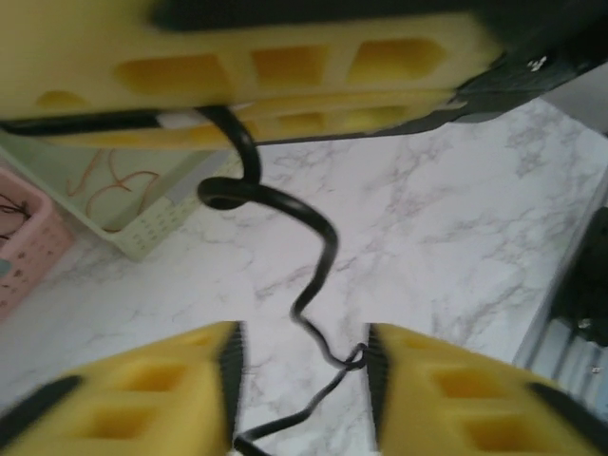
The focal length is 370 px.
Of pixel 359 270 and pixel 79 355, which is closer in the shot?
pixel 79 355

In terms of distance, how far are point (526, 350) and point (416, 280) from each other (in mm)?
143

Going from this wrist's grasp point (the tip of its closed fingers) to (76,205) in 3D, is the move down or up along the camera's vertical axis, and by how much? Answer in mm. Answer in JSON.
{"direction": "up", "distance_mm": 54}

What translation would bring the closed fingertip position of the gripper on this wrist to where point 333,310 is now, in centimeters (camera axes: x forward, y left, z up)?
(31.4, -3.4, -6.2)

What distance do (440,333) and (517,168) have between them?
28.7 cm

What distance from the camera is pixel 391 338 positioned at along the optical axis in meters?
0.081

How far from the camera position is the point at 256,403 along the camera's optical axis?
0.359 metres

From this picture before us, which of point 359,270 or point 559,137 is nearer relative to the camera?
point 359,270

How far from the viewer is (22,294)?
0.368 metres

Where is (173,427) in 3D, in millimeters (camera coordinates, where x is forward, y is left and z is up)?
(53, 19, -29)

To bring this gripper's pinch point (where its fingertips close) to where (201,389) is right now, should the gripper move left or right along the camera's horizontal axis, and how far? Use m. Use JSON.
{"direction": "left", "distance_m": 0.018}

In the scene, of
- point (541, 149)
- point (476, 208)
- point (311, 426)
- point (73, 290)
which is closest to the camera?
point (311, 426)

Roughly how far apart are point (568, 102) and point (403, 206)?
1.376 ft

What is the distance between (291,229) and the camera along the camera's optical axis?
44.7 cm

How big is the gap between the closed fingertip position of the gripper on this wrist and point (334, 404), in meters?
0.310

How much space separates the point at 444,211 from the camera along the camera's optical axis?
0.486 m

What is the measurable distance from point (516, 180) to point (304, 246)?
0.328m

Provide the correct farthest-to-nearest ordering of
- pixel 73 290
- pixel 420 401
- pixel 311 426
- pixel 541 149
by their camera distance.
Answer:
pixel 541 149 → pixel 73 290 → pixel 311 426 → pixel 420 401

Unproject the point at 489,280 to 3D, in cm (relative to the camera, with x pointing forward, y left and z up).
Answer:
(44.9, -22.8, -6.5)

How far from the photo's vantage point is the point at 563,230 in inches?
19.54

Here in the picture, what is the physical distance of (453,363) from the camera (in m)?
0.071

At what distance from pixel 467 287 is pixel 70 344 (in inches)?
17.16

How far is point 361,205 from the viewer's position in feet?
1.555

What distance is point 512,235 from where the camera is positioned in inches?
18.99

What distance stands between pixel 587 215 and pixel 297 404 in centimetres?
47.2

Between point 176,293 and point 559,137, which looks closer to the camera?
point 176,293

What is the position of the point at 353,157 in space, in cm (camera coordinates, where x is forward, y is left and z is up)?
(50.7, -7.1, 9.6)
